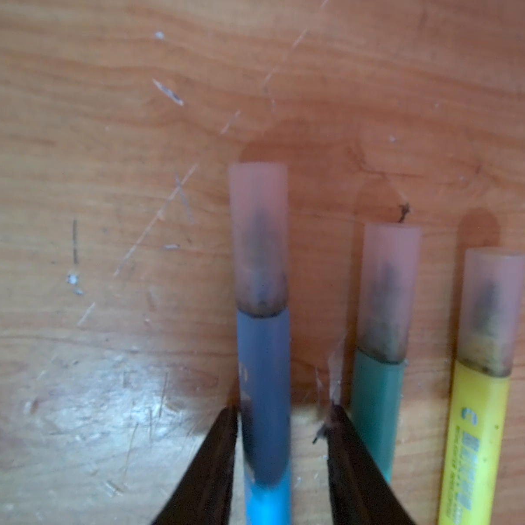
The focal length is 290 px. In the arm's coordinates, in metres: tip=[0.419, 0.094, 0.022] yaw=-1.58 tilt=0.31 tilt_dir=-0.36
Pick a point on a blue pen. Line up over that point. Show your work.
Blue pen: pixel (264, 386)
Spot straight below the gripper: (279, 421)
Gap right in the picture ≈ -0.005 m
Gap up in the picture ≈ 0.018 m
Picture right, in the arm's axes = (cos(yaw), sin(yaw)) = (cos(-1.58), sin(-1.58)) = (-0.009, -1.000)
Picture up, in the arm's axes = (-sin(yaw), cos(yaw)) = (1.000, -0.009)
Move = gap right * picture right + gap up * picture up = -0.005 * (-0.009, -1.000) + 0.018 * (1.000, -0.009) = (0.018, 0.005) m
New position = tip + move = (0.419, 0.094) + (0.018, 0.005) = (0.437, 0.099) m
Distance to move = sqrt(0.018^2 + 0.005^2) = 0.019 m
Already lined up (within 0.02 m)? 0.019 < 0.02, so yes
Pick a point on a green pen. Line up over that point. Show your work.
Green pen: pixel (376, 399)
Spot straight below the gripper: (279, 421)
Gap right in the picture ≈ 0.029 m
Gap up in the picture ≈ 0.010 m
Picture right, in the arm's axes = (cos(yaw), sin(yaw)) = (cos(-1.58), sin(-1.58)) = (-0.009, -1.000)
Picture up, in the arm's axes = (-sin(yaw), cos(yaw)) = (1.000, -0.009)
Move = gap right * picture right + gap up * picture up = 0.029 * (-0.009, -1.000) + 0.010 * (1.000, -0.009) = (0.010, -0.029) m
New position = tip + move = (0.419, 0.094) + (0.010, -0.029) = (0.429, 0.065) m
Distance to move = sqrt(0.010^2 + (-0.029)^2) = 0.031 m
Already lined up (within 0.02 m)? 0.031 >= 0.02, so no
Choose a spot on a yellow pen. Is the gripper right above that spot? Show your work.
Yellow pen: pixel (472, 432)
Spot straight below the gripper: (279, 421)
Gap right in the picture ≈ 0.063 m
Gap up in the picture ≈ -0.004 m
Picture right, in the arm's axes = (cos(yaw), sin(yaw)) = (cos(-1.58), sin(-1.58)) = (-0.009, -1.000)
Picture up, in the arm's axes = (-sin(yaw), cos(yaw)) = (1.000, -0.009)
Move = gap right * picture right + gap up * picture up = 0.063 * (-0.009, -1.000) + (-0.004) * (1.000, -0.009) = (-0.005, -0.063) m
New position = tip + move = (0.419, 0.094) + (-0.005, -0.063) = (0.414, 0.031) m
Distance to move = sqrt((-0.005)^2 + (-0.063)^2) = 0.063 m
Lined up (within 0.02 m)? 0.063 >= 0.02, so no
